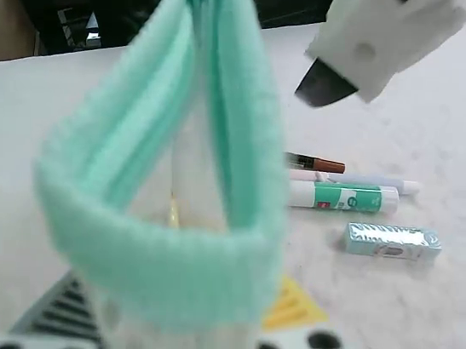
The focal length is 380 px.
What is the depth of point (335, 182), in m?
0.311
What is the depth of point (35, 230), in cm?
30.7
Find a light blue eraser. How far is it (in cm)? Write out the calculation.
Pixel: (394, 242)
Edge pixels: (390, 257), (393, 226)
Size in pixels = sqrt((393 - 390)^2 + (257 - 226)^2) = 31 px
Physical size ≈ 2.1 cm
Depth = focal length * physical size / size in pixels = 380 * 2.1 / 31 = 25.7 cm
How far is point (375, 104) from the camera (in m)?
0.388
